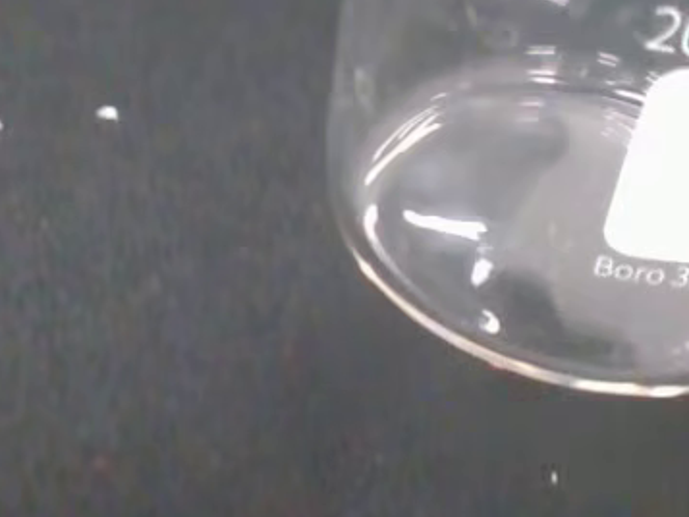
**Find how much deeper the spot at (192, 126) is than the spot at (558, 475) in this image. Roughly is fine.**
roughly 3 cm

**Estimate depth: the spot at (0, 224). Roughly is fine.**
roughly 18 cm

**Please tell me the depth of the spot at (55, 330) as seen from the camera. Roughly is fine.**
roughly 17 cm

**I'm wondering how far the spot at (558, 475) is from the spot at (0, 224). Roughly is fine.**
roughly 9 cm

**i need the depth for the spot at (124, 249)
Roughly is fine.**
roughly 18 cm

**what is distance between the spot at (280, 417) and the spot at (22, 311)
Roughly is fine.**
roughly 4 cm

